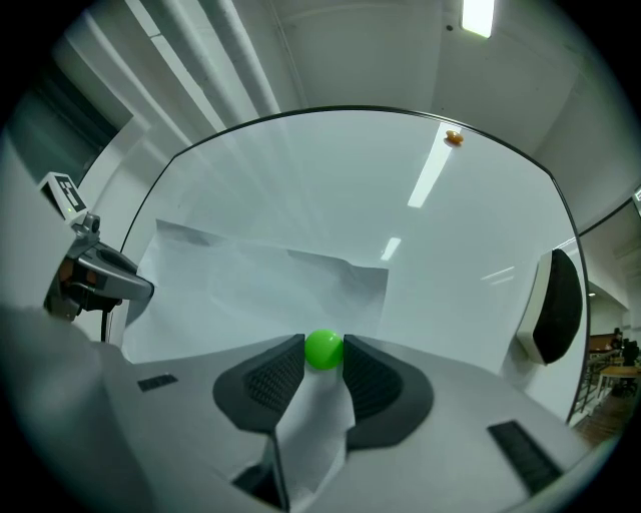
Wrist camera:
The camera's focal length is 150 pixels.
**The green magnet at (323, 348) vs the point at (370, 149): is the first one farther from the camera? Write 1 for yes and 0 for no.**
0

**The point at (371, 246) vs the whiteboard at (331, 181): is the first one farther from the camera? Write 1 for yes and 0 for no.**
0

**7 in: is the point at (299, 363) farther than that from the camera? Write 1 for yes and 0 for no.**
0

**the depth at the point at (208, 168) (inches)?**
9.6 in.

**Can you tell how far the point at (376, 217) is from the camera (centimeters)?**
13.5 cm.

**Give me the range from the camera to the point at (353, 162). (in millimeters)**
166 mm.

